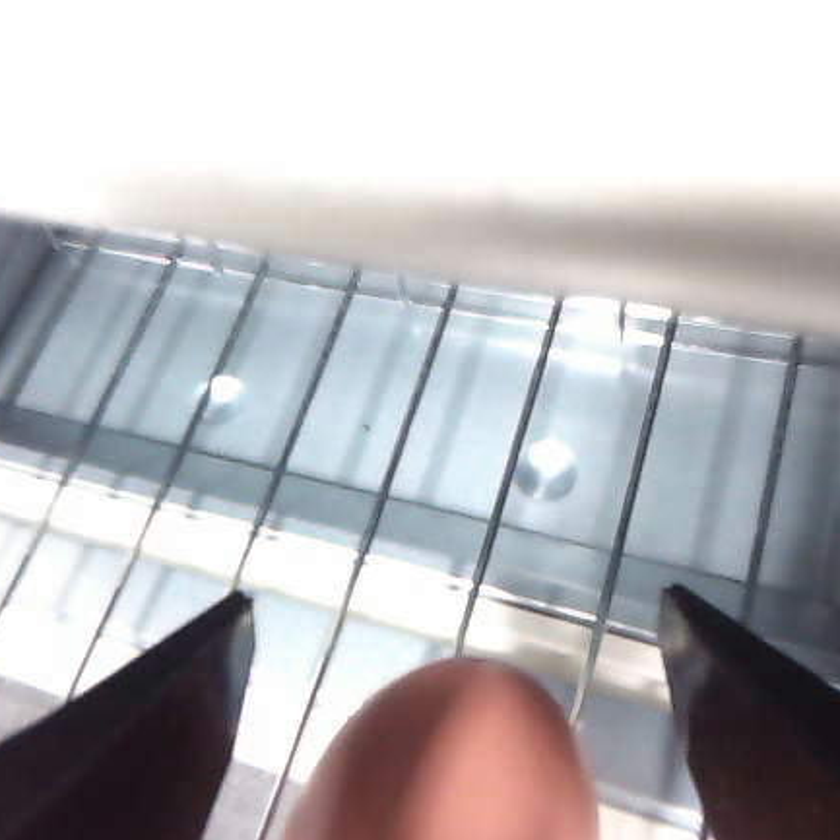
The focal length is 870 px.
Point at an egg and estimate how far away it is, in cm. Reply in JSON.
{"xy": [441, 780], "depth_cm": 12.8}
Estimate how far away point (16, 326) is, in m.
0.282
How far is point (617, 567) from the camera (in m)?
0.210
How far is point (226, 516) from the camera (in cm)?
21.9
